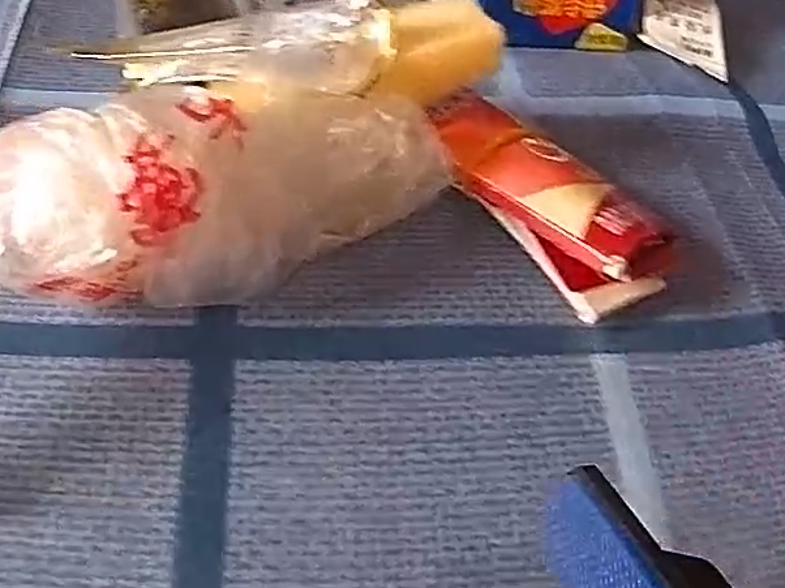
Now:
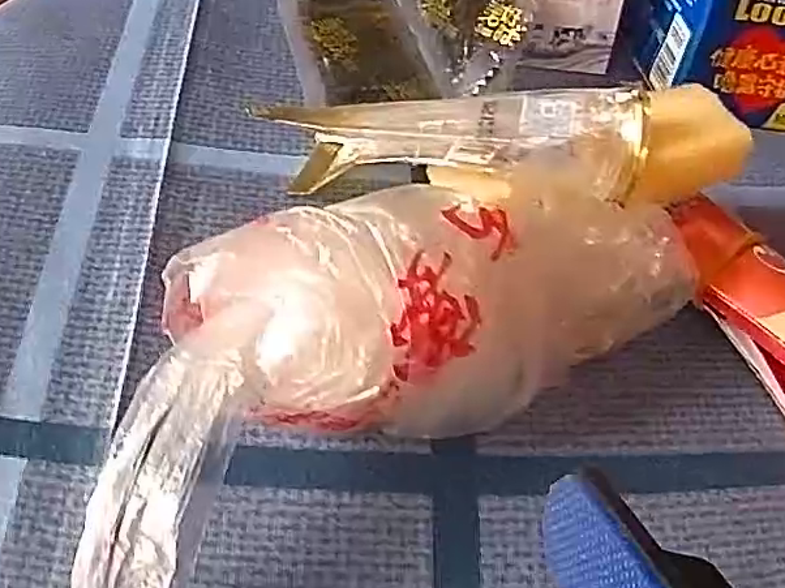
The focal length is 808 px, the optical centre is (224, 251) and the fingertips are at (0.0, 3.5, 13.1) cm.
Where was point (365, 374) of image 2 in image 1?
[102, 239]
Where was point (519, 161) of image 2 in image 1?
[265, 65]
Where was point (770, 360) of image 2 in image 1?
[538, 239]
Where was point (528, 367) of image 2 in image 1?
[266, 237]
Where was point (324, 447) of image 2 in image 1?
[94, 321]
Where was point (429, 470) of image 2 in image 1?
[191, 338]
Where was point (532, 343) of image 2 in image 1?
[271, 217]
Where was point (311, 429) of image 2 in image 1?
[73, 297]
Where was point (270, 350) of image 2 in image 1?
[22, 221]
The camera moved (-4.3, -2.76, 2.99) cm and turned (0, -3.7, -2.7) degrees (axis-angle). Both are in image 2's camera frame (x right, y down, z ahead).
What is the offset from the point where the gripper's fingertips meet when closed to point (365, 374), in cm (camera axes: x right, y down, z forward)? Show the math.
Same point in image 1: (102, 239)
Lens distortion: small
Corrected for the turn = (102, 239) rotated by (0, 3.7, 2.7) degrees = (156, 235)
Disparity in x = 156 − 365 = -209 px
Pixels from centre = 156 − 224 = -68 px
Depth = (focal length × move right − pixels from centre × move ahead) ÷ disparity = (808 × (-4.3) − (-68) × 2.99) ÷ (-209) = (-3474.4 − (-203.32)) ÷ (-209) = -3271.08 ÷ (-209) = 15.7 cm
Right of the camera = (x − centre x) × depth ÷ focal length = (365 − 224) × 15.7 ÷ 808 = 2.7 cm
Down from the camera = (y − centre y) × depth ÷ focal length = (374 − 251) × 15.7 ÷ 808 = 2.4 cm
Offset = (right, down, depth) − fingertips = (2.7, 2.4, 15.7) − (0.0, 3.5, 13.1) = (2.7, -1.1, 2.6) cm
Between the fingers? no
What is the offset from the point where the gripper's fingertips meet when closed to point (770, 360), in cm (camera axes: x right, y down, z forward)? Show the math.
Same point in image 1: (538, 239)
Lens distortion: too large to triangulate
Depth ≈ 17.7 cm
Right of the camera ≈ 14.5 cm
Down from the camera ≈ 2.9 cm
Offset = (right, down, depth) − fingertips = (14.5, 2.9, 17.7) − (0.0, 3.5, 13.1) = (14.5, -0.6, 4.6) cm
Between the fingers? no
